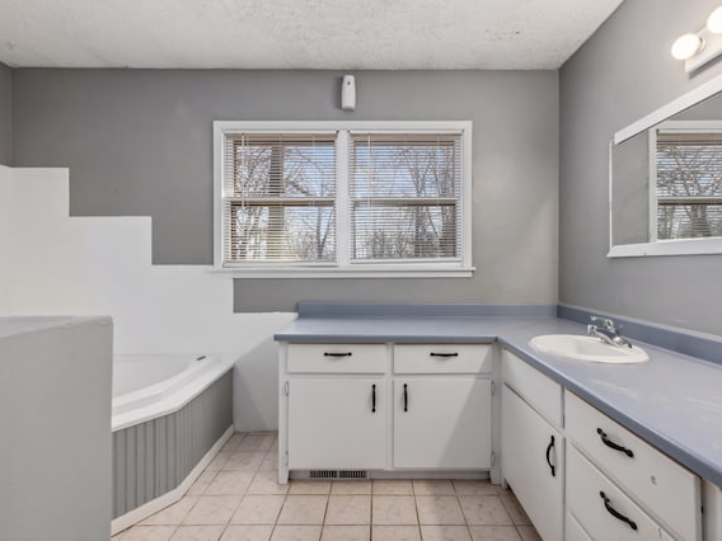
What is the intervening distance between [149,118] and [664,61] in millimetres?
2966

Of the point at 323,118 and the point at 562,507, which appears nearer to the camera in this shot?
the point at 562,507

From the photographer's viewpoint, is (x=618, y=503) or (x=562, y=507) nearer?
(x=618, y=503)

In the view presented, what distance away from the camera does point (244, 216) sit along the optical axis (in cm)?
271

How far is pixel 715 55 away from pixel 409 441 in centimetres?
209

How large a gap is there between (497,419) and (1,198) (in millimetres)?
3406

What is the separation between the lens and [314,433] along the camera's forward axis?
206 cm

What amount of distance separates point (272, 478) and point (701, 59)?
2747 mm

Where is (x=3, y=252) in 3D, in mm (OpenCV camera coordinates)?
(-2401, -124, 2677)

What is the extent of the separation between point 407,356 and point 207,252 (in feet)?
5.14

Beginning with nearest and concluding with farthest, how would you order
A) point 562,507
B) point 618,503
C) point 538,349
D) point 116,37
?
point 618,503 < point 562,507 < point 538,349 < point 116,37

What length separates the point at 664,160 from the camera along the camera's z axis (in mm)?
1605

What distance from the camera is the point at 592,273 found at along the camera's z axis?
2197 mm

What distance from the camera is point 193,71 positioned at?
8.80 feet

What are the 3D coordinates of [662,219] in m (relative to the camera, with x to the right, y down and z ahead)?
(1.30, -0.22, 1.61)

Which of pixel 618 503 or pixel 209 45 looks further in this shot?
pixel 209 45

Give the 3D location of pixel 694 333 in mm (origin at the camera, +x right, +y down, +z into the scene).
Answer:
(1316, 248, 1476)

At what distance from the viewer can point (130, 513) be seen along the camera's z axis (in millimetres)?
1813

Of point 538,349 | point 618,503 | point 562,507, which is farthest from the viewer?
point 538,349

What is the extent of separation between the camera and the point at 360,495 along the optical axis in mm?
1987

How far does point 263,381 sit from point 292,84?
2.06 metres

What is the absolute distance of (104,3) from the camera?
2.05 meters

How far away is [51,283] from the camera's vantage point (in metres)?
2.72
